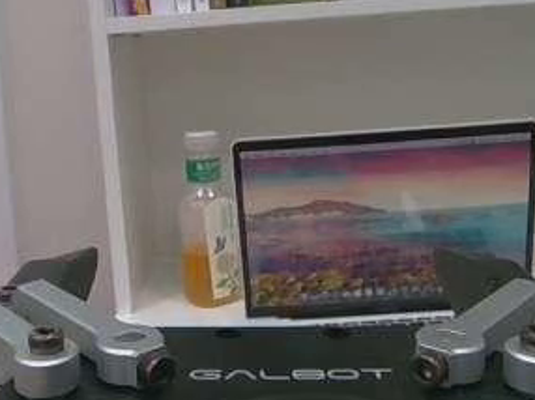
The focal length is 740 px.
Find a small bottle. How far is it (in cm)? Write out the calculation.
Position in the image: (212, 275)
Opposite edges: (204, 131), (213, 304)
Span in pixels = √((213 - 204)² + (304 - 131)²) = 173 px
Actual span ≈ 20.2 cm
Depth = focal length × actual span / span in pixels = 740 × 20.2 / 173 = 86.4 cm
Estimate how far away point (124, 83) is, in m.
0.913
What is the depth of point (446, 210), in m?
0.734
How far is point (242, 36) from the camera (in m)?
1.067
